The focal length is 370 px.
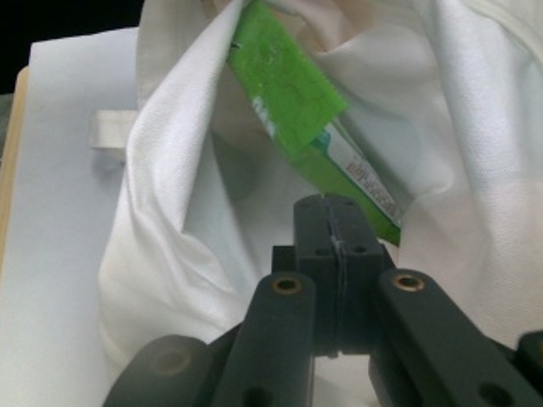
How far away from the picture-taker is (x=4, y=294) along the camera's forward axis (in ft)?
0.735

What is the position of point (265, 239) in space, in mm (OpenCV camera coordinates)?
(-3, 23, 229)

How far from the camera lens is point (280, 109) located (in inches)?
5.68

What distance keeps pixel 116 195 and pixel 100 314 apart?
3.67 inches

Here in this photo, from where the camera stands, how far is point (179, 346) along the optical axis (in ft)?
0.194

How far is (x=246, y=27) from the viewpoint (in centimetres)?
16.6

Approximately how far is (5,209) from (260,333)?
27.9 centimetres

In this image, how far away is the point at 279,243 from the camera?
0.743 ft

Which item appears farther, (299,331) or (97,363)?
(97,363)

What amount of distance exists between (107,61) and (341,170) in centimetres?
31.0

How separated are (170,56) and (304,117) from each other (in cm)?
13.3

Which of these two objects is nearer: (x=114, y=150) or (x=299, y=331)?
(x=299, y=331)

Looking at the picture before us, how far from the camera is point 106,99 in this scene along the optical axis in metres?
0.332

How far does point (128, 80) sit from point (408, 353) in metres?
0.356

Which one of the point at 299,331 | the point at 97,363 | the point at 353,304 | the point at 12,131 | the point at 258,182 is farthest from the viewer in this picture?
the point at 12,131

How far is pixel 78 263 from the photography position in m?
0.233

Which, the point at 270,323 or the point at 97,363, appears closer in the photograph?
the point at 270,323

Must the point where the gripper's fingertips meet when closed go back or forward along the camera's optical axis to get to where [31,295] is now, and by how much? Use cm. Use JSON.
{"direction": "forward", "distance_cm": 11.1}

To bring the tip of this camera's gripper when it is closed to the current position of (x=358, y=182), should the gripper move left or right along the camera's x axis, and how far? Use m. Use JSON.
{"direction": "right", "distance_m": 0.025}

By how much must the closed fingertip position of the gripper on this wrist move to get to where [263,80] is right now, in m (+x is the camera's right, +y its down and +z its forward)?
(-0.018, -0.058, 0.042)

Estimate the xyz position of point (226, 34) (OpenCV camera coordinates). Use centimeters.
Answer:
(-2.0, -7.6, 16.6)

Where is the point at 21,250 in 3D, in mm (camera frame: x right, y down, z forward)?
(-159, 30, 242)

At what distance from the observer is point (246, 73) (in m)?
0.164

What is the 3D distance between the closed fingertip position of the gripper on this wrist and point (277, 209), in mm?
132

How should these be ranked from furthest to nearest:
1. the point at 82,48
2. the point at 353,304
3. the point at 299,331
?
the point at 82,48 → the point at 353,304 → the point at 299,331

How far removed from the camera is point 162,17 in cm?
22.2
